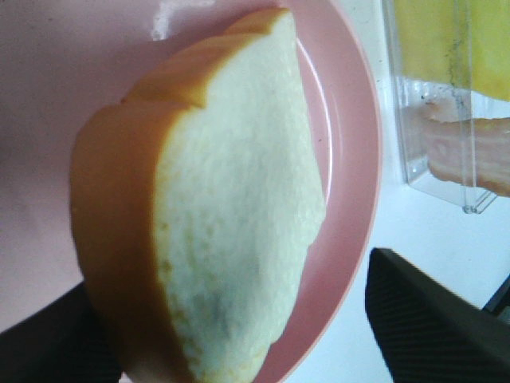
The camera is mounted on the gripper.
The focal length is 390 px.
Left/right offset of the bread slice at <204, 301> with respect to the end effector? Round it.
left by 0.01m
